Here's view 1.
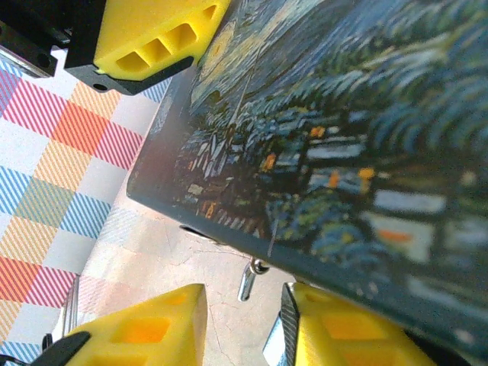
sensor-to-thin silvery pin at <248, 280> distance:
15.9 cm
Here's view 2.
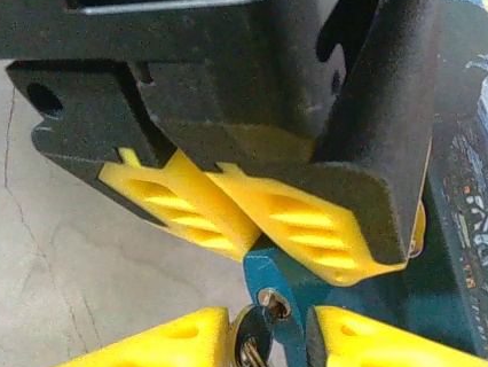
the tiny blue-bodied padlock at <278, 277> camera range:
10.1 cm
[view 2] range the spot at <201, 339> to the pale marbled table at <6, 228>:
7.7 cm
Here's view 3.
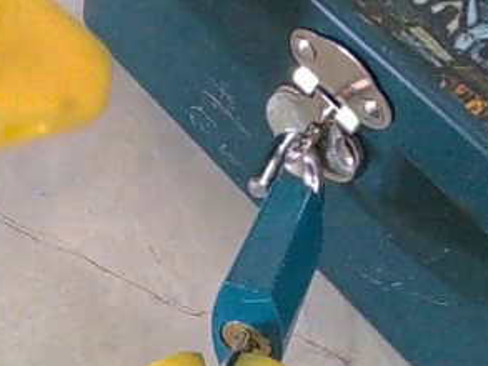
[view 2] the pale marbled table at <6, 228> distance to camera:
12.7 cm
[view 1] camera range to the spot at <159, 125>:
13.5 cm
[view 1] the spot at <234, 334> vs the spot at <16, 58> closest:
The spot at <16, 58>
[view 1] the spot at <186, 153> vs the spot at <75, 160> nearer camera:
The spot at <186, 153>
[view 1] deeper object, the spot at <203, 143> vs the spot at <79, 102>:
The spot at <79, 102>
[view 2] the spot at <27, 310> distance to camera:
12.6 cm
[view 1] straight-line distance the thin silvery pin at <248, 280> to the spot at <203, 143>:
9.2 cm
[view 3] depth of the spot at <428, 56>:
10.9 cm
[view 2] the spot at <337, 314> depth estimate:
8.5 cm
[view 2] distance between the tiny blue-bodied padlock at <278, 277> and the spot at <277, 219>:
2.8 cm
